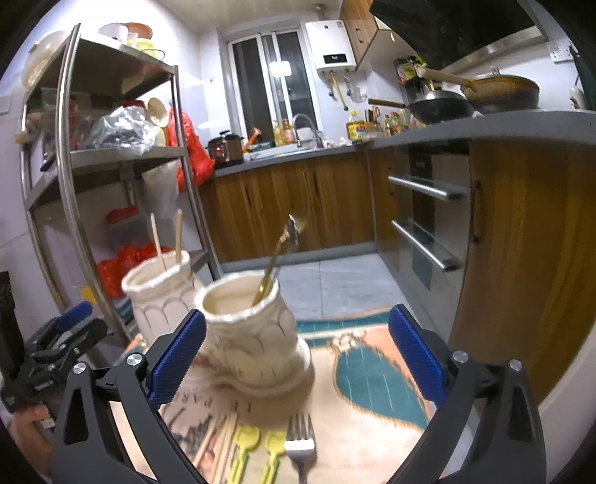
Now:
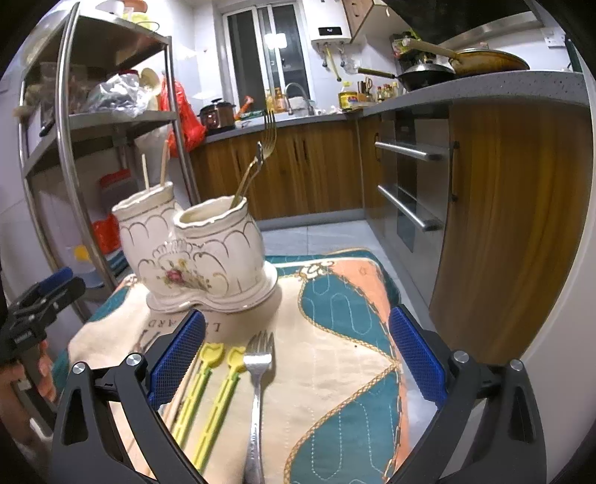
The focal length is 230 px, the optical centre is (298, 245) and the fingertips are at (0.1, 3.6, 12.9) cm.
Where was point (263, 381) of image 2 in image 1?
[306, 466]
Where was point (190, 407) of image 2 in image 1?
out of view
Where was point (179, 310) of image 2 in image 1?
[205, 388]
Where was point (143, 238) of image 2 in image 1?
[162, 324]
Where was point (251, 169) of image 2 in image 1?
[282, 246]
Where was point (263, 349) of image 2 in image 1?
[303, 434]
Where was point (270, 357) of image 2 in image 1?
[312, 443]
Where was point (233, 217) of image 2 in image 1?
[267, 308]
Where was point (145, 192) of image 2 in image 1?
[159, 270]
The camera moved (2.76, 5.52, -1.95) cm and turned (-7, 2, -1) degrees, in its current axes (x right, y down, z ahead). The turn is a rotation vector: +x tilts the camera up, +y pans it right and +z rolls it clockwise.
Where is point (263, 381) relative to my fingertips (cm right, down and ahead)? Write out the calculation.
Match in image 1: (306, 466)
Lens distortion: too large to triangulate
Depth ~ 16.9 cm
Right of the camera ~ -3.0 cm
Down from the camera ~ 11.6 cm
Offset = (right, down, depth) - fingertips = (-3.0, 11.6, 16.9) - (0.1, 3.6, 12.9) = (-3.1, 8.0, 4.0) cm
If I closed now, would that point be between the fingertips? no
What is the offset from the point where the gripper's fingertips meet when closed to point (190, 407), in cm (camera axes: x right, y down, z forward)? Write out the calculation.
Match in image 1: out of view, so can't triangulate
Depth ~ 13.9 cm
Right of the camera ~ -9.0 cm
Down from the camera ~ 13.4 cm
Offset = (right, down, depth) - fingertips = (-9.0, 13.4, 13.9) - (0.1, 3.6, 12.9) = (-9.1, 9.8, 1.0) cm
If I closed now, would that point be between the fingertips? no
